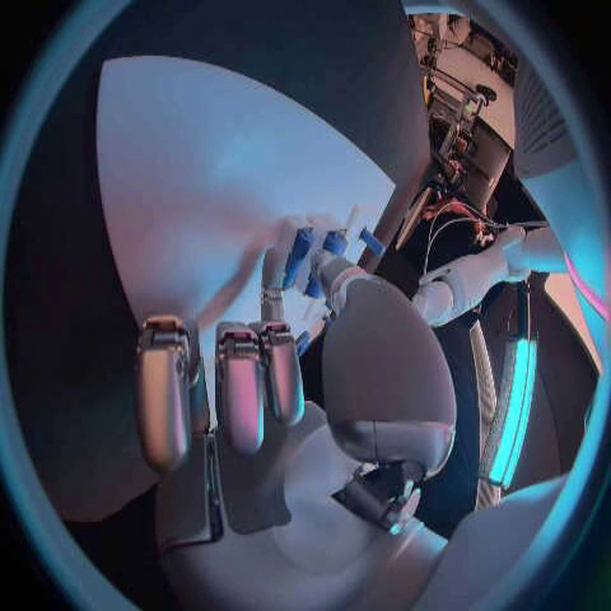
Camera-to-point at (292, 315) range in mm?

about 242 mm

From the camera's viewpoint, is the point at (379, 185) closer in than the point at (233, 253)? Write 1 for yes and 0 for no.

0

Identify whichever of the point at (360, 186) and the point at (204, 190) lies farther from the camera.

the point at (360, 186)

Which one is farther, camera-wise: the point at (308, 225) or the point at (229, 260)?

the point at (308, 225)

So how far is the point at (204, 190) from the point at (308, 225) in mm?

about 85 mm

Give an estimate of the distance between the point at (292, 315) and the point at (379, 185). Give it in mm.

about 204 mm

